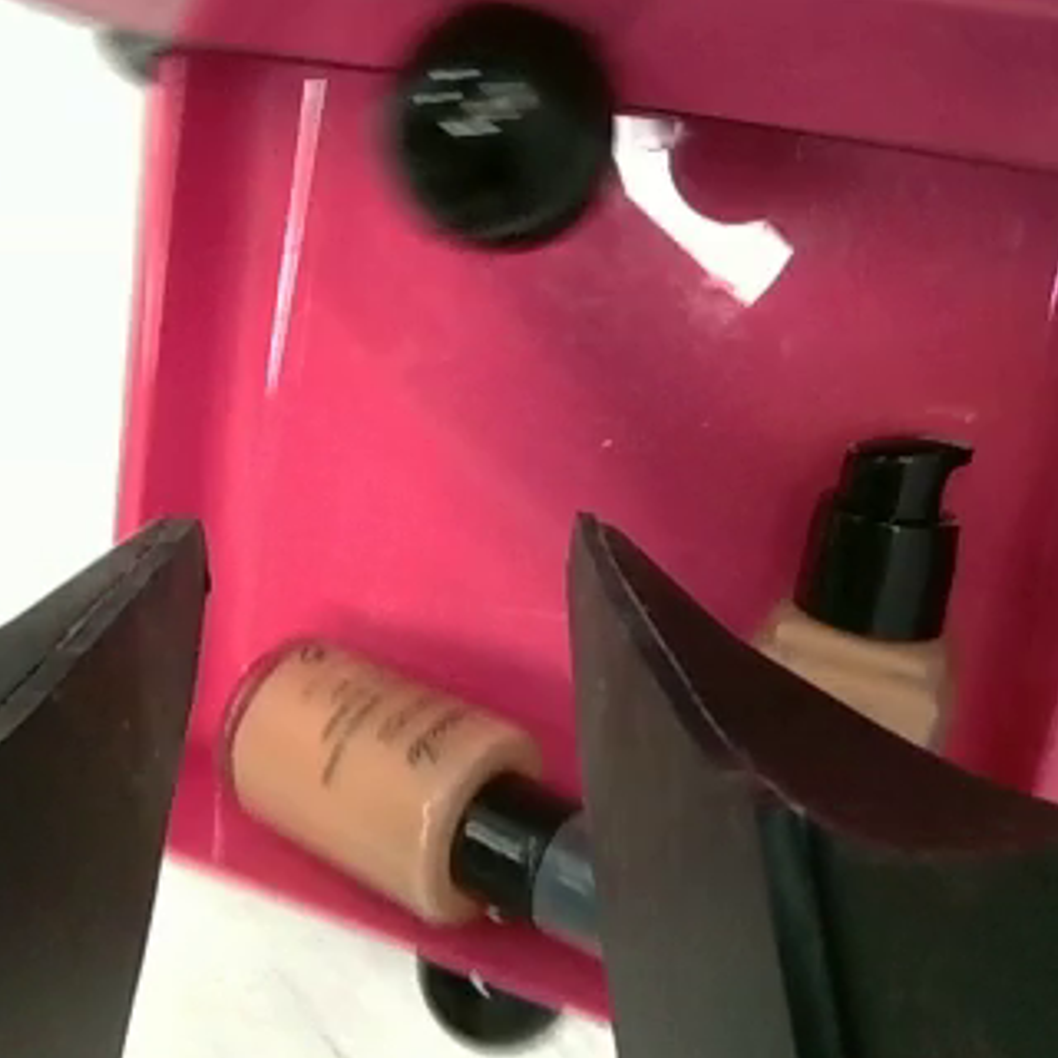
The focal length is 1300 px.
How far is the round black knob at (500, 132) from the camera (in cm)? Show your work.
True size ≈ 2.7 cm
Endpoints: (500, 8), (500, 246)
Apparent size = 246 - 8 = 238 px
Distance from the camera = focal length × true size / apparent size = 1300 × 2.7 / 238 = 14.7 cm
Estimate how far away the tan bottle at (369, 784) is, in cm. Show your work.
True size ≈ 3.5 cm
Endpoints: (336, 863), (414, 681)
Apparent size = √((414 - 336)² + (863 - 681)²) = 198 px
Distance from the camera = focal length × true size / apparent size = 1300 × 3.5 / 198 = 23.0 cm
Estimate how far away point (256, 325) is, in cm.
25.6
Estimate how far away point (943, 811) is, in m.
0.069
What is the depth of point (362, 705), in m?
0.234
